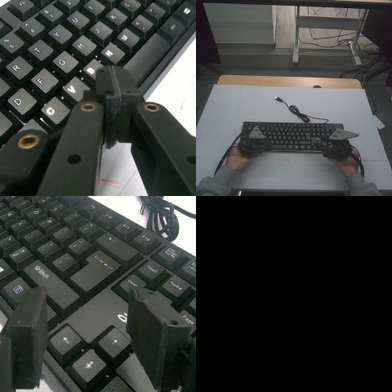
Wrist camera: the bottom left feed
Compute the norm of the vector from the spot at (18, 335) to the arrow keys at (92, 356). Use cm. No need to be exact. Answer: 6 cm
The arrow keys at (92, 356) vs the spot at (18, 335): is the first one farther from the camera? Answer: yes
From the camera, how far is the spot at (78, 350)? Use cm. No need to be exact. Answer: 13 cm
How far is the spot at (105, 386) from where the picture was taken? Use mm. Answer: 115 mm
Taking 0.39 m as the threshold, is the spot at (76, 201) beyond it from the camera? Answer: no
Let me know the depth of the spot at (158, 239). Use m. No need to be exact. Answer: 0.18 m
